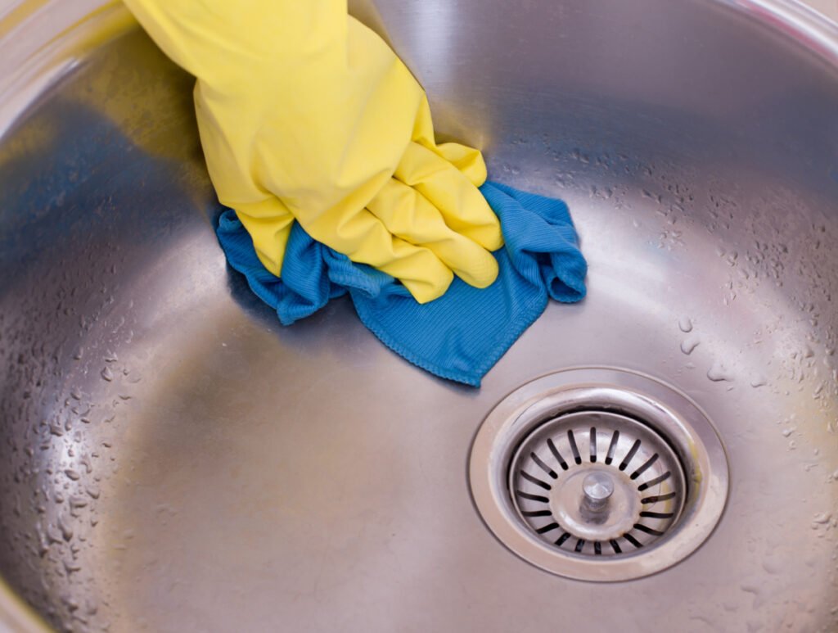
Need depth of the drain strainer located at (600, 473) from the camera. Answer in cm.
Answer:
63.2 centimeters
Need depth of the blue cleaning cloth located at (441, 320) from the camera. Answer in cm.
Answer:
67.0 centimeters
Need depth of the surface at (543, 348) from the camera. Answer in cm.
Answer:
67.3 centimeters
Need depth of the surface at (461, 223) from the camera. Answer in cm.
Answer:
67.1 centimeters
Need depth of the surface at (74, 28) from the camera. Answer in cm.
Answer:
60.6 centimeters
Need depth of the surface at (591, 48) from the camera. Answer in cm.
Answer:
67.5 centimeters
